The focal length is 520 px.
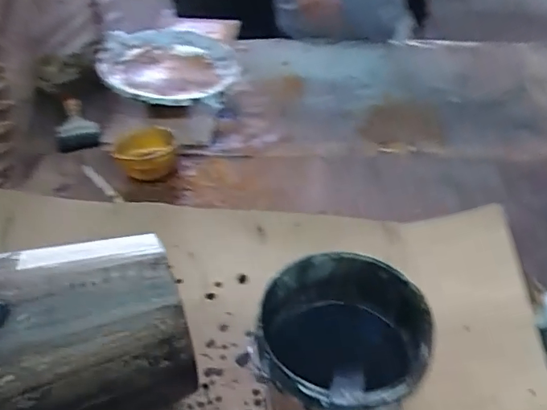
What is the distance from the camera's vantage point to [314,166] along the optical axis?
1001 millimetres

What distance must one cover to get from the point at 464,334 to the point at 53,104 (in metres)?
0.913

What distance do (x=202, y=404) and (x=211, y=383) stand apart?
1.15 inches

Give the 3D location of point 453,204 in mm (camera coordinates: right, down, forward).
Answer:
(347, -1, 998)

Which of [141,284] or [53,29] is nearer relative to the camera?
[141,284]

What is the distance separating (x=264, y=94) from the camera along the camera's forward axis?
115.6 cm

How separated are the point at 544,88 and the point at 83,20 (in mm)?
1108

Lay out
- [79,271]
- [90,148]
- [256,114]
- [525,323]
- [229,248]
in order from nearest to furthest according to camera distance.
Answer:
[79,271] → [525,323] → [229,248] → [90,148] → [256,114]

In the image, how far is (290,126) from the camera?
1085 millimetres

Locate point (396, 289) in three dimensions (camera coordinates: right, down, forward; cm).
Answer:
(13.6, 9.4, 57.1)

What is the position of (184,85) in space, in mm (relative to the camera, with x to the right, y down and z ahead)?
(-189, -255, 1101)

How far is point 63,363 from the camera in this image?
447mm

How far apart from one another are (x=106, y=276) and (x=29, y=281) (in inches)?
2.64

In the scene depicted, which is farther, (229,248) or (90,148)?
(90,148)

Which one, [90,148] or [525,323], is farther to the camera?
[90,148]

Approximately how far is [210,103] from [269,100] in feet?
0.494

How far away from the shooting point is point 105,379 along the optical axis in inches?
18.30

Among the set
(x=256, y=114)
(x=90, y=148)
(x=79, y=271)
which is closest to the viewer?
(x=79, y=271)

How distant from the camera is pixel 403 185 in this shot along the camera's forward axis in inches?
39.76

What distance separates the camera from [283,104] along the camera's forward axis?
112.8 centimetres

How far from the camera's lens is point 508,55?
49.99 inches

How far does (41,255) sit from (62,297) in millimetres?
69

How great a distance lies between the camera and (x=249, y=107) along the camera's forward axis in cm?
113.6
